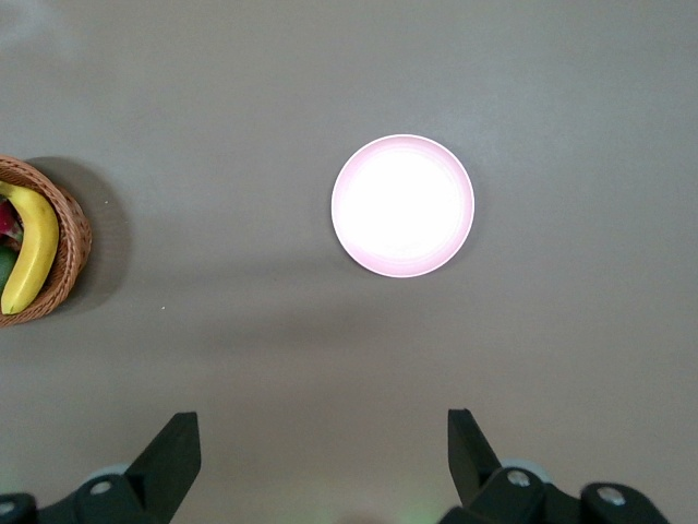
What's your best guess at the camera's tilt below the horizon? 79 deg
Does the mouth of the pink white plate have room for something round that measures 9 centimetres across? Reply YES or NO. YES
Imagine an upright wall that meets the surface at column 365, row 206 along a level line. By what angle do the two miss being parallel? 88 deg
